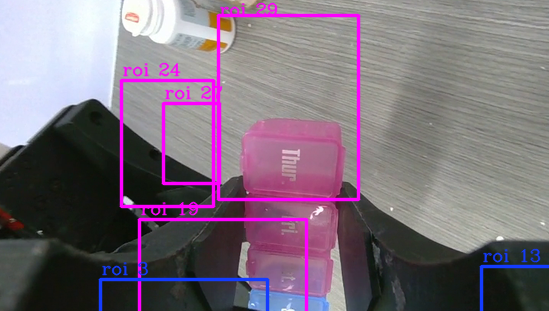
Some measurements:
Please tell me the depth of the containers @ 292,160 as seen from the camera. 12.6 cm
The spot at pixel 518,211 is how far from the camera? 21.7 cm
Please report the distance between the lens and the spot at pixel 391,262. 6.2 cm
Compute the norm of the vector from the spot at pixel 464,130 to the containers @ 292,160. 17.2 cm
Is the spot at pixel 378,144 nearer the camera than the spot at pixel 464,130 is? no
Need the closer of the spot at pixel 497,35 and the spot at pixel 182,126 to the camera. the spot at pixel 497,35
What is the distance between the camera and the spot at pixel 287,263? 15.1 cm
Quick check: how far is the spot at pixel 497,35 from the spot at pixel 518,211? 12.2 cm
